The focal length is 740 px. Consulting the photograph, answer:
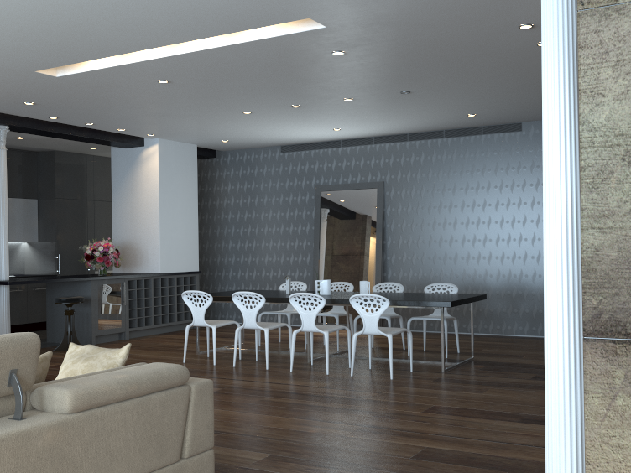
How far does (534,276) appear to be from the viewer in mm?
10320

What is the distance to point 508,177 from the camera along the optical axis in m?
10.5

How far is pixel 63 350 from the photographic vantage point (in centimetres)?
967

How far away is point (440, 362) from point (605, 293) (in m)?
5.97

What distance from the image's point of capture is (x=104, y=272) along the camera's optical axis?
424 inches

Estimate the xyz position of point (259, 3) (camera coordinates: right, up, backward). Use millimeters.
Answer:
(-389, 1622, -5200)

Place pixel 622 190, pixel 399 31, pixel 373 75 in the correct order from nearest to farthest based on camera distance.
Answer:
pixel 622 190, pixel 399 31, pixel 373 75

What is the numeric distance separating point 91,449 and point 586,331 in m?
2.16

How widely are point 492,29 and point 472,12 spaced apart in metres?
0.52

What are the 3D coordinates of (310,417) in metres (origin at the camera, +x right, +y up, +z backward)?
(-0.04, -1.38, -5.65)

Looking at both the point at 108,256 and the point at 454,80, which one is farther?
the point at 108,256

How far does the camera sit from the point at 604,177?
225 cm

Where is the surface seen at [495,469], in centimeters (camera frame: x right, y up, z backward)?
(104, -134, -427)

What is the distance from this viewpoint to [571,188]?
122 inches

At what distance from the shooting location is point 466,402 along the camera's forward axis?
6077 millimetres

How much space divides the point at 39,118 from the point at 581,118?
8.51 m

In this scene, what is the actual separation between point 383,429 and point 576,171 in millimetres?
2750

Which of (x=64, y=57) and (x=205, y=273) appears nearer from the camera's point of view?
(x=64, y=57)

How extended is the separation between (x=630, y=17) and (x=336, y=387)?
5.12 m

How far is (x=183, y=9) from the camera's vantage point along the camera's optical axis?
5.29 metres

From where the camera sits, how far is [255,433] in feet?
17.0

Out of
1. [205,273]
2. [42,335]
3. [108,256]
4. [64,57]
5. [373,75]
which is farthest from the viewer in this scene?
[205,273]

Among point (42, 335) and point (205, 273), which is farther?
point (205, 273)
